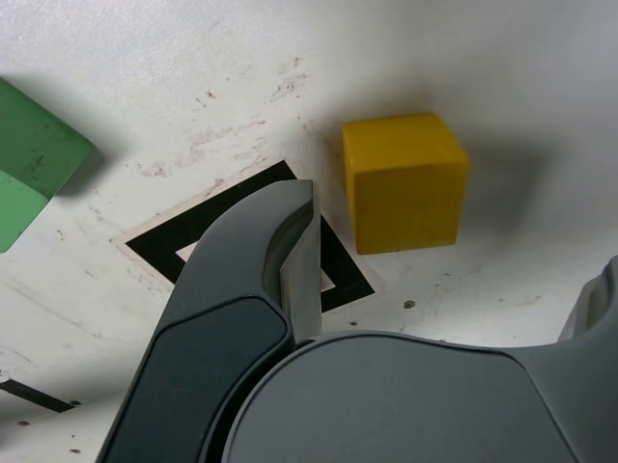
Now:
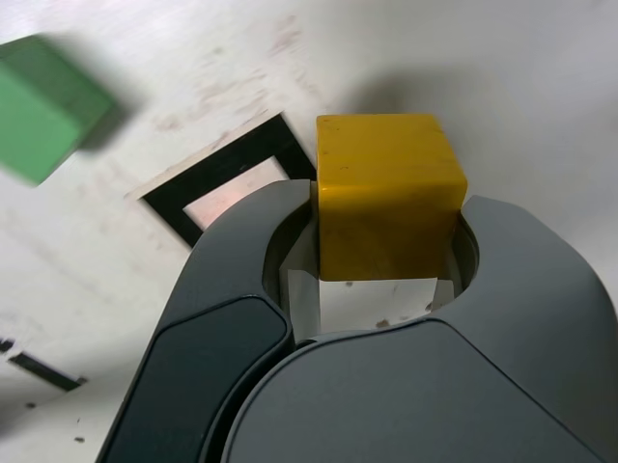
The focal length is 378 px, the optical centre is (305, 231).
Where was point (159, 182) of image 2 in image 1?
[147, 228]
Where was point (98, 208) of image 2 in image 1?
[81, 252]
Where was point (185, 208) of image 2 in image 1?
[177, 253]
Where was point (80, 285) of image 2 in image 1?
[67, 322]
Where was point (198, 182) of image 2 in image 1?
[190, 228]
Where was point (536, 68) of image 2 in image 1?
[580, 117]
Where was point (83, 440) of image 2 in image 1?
[79, 451]
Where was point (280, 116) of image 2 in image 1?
[284, 162]
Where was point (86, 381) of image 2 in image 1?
[79, 404]
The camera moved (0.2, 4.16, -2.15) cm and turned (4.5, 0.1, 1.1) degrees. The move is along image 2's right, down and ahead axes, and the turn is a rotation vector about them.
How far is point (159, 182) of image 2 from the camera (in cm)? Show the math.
Same point in image 1: (147, 228)
Lens distortion: small
Without the rotation = (147, 228) rotated by (-4.5, -0.1, -1.1) degrees = (146, 261)
Parallax in y = 261 - 182 = 79 px
Pixels from centre = 261 - 231 = 30 px
Depth = (focal length * move down - pixels from centre * move ahead) / parallax = (378 * 4.16 - 30 * (-2.15)) / 79 = (1572.48 - (-64.5)) / 79 = 1636.98 / 79 = 20.7 cm
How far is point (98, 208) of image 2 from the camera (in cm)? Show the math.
Same point in image 1: (81, 252)
Lens distortion: small
Without the rotation = (81, 252) rotated by (-4.5, -0.1, -1.1) degrees = (79, 286)
Parallax in y = 286 - 208 = 78 px
Pixels from centre = 286 - 231 = 55 px
Depth = (focal length * move down - pixels from centre * move ahead) / parallax = (378 * 4.16 - 55 * (-2.15)) / 78 = (1572.48 - (-118.25)) / 78 = 1690.73 / 78 = 21.7 cm
